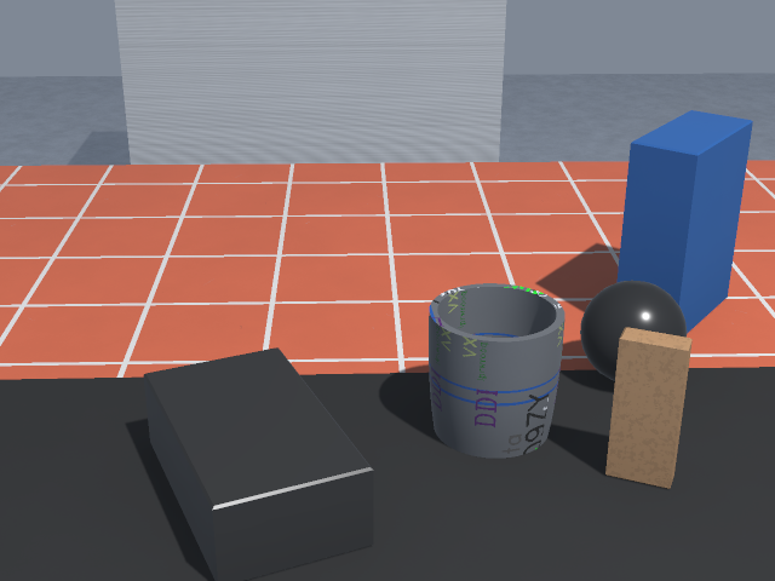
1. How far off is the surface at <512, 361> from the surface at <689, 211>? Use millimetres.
126mm
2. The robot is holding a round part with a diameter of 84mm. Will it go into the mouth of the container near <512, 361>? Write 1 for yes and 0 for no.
0
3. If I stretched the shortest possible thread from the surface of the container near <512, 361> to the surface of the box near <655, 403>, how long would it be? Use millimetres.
24mm
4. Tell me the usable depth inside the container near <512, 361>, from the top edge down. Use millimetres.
45mm
